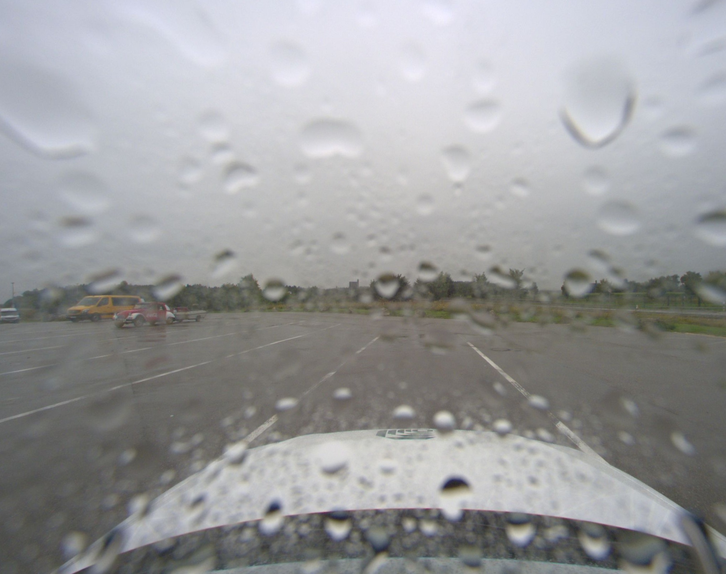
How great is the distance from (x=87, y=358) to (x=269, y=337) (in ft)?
19.5

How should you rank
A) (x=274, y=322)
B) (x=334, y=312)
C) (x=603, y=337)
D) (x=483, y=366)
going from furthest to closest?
(x=334, y=312) → (x=274, y=322) → (x=603, y=337) → (x=483, y=366)

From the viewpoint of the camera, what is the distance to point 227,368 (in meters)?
8.32

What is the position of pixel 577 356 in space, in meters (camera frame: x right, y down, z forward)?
(5.54, 1.76, 8.33)

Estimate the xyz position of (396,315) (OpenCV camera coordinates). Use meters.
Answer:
(3.01, 2.40, 29.17)

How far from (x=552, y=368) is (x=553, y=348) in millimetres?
3127

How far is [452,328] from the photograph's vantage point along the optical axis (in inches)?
716

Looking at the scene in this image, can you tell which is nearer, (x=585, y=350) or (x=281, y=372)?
(x=281, y=372)

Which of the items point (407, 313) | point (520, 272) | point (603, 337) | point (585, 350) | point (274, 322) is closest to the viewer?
point (585, 350)

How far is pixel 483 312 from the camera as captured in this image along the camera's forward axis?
82.5ft

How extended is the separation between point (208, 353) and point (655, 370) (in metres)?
11.3

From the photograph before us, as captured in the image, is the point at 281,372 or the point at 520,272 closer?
the point at 281,372

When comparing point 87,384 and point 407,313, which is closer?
point 87,384

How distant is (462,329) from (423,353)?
821cm

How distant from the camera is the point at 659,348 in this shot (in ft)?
28.9

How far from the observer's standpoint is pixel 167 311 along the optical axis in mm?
24597

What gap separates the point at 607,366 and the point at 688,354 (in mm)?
2845

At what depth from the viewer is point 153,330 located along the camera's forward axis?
76.7 feet

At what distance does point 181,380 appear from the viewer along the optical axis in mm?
7180

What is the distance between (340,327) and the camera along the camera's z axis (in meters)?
20.3

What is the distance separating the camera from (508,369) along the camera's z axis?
7.22 meters

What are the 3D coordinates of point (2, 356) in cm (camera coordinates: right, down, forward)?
(-1019, 199, 1108)

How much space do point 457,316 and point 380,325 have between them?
6.87m
